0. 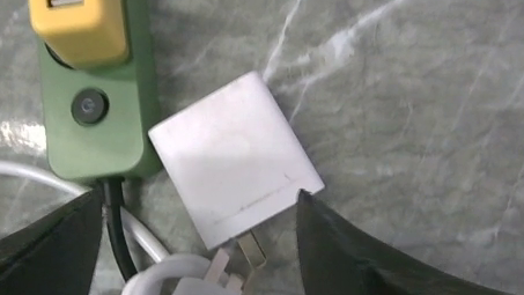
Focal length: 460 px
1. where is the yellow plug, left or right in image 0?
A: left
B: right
A: left
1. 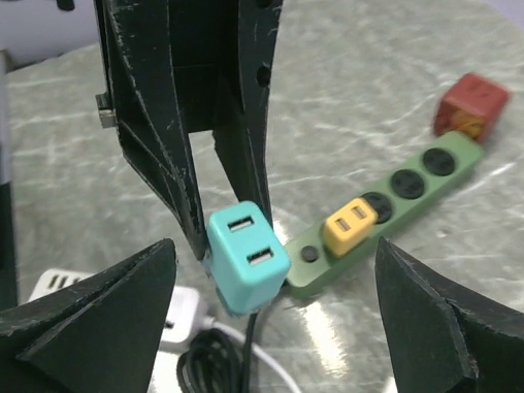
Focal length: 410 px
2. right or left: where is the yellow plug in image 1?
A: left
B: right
B: right
